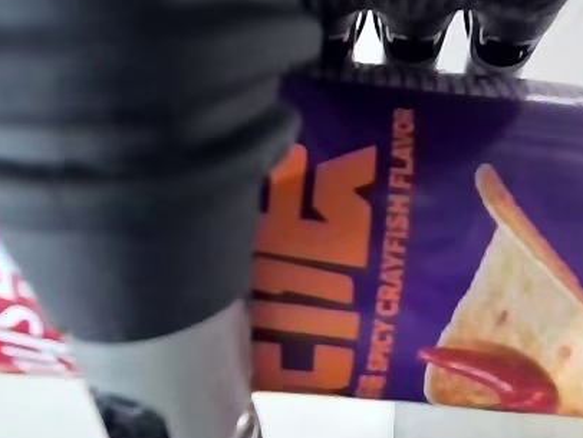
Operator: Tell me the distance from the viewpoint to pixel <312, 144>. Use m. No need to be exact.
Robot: about 0.08 m
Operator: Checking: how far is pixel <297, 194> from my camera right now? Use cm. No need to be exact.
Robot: about 8 cm
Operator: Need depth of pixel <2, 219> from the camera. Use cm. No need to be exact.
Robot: about 5 cm
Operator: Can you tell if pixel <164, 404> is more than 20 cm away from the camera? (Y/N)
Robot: N
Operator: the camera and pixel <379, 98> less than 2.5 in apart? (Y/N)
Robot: N
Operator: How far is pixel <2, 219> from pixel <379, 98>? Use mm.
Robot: about 60 mm
